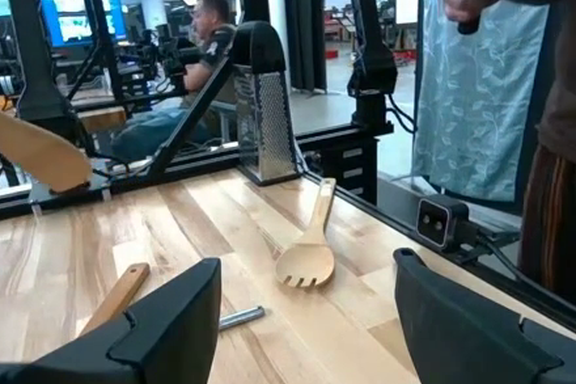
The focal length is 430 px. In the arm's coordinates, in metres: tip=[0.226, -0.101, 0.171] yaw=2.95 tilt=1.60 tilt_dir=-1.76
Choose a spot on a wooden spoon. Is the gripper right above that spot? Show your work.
Wooden spoon: pixel (32, 146)
Going straight down, the gripper lands: below the image
Gap right in the image ~ -0.234 m
Gap up in the image ~ 0.284 m
Image right, in the arm's axes = (cos(yaw), sin(yaw)) = (cos(2.95), sin(2.95)) = (-0.982, 0.190)
Image up, in the arm's axes = (-sin(yaw), cos(yaw)) = (-0.190, -0.982)
Move = gap right * image right + gap up * image up = -0.234 * (-0.982, 0.190) + 0.284 * (-0.190, -0.982) = (0.176, -0.323) m
New position = tip + move = (0.226, -0.101) + (0.176, -0.323) = (0.402, -0.424) m
Distance to move = sqrt(0.176**2 + (-0.323)**2) = 0.368 m
Lined up (within 0.02 m)? 0.368 >= 0.02, so no
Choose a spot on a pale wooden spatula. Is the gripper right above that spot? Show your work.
Pale wooden spatula: pixel (305, 261)
Going straight down, the gripper lands: below the image
Gap right in the image ~ 0.005 m
Gap up in the image ~ 0.317 m
Image right, in the arm's axes = (cos(yaw), sin(yaw)) = (cos(2.95), sin(2.95)) = (-0.982, 0.190)
Image up, in the arm's axes = (-sin(yaw), cos(yaw)) = (-0.190, -0.982)
Move = gap right * image right + gap up * image up = 0.005 * (-0.982, 0.190) + 0.317 * (-0.190, -0.982) = (-0.065, -0.310) m
New position = tip + move = (0.226, -0.101) + (-0.065, -0.310) = (0.161, -0.411) m
Distance to move = sqrt((-0.065)**2 + (-0.310)**2) = 0.317 m
Lined up (within 0.02 m)? 0.317 >= 0.02, so no
